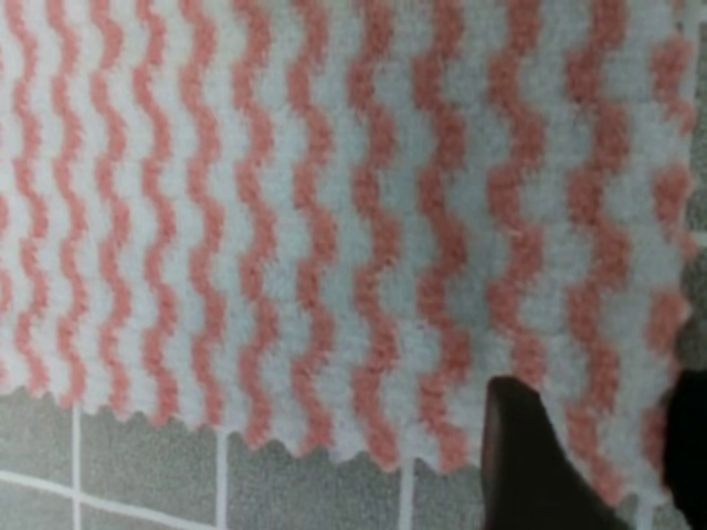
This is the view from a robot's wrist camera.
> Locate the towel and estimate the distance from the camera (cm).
<330, 222>, 15.1 cm
